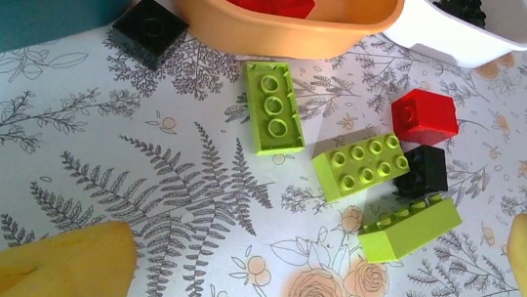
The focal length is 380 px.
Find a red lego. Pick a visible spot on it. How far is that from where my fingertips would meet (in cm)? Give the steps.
Where the fingertips would meet: at (320, 237), depth ≈ 9.4 cm
Red lego: at (424, 114), depth ≈ 28.4 cm
Forward = object depth - fingertip depth = 28.4 - 9.4 = 19.0 cm
Right of the fingertips ≈ 8.1 cm
Down from the fingertips ≈ -2.2 cm
Total distance = √(forward² + right² + down²) = √(19.0² + 8.1² + (-2.2)²) = 20.8 cm
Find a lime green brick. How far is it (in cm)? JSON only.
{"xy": [386, 239], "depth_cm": 23.0}
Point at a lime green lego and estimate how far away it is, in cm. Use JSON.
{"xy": [274, 114], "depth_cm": 25.3}
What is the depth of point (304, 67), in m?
0.294
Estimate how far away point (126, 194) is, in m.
0.207
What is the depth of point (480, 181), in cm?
32.5
